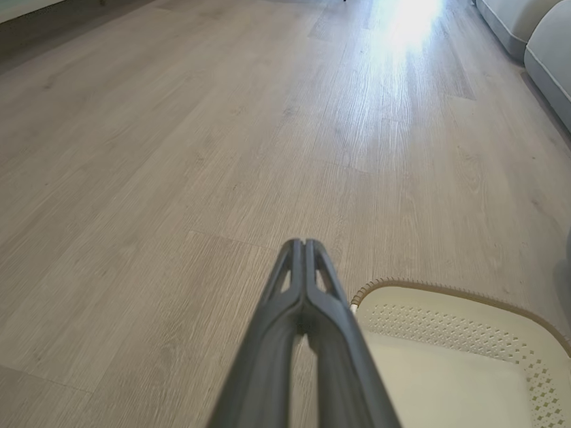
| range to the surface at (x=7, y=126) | 35.2 inches. |
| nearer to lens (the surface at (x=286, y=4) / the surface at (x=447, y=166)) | The surface at (x=447, y=166). |
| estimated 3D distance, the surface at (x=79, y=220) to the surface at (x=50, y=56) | 34.2 inches. |
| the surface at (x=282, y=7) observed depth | 71.8 inches. |
